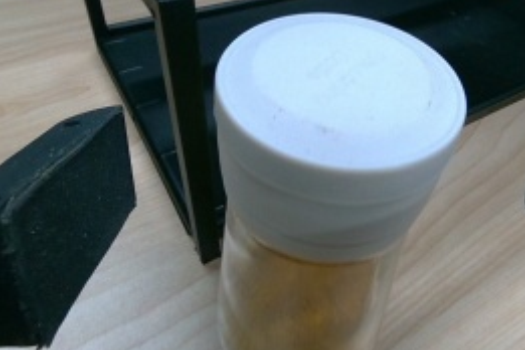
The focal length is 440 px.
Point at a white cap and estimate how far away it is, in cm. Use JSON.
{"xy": [340, 107], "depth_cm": 9.0}
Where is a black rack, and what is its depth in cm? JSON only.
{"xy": [513, 41], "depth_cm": 35.7}
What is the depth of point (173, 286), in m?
0.200
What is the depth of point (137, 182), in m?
0.243
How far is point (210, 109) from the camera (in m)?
0.268
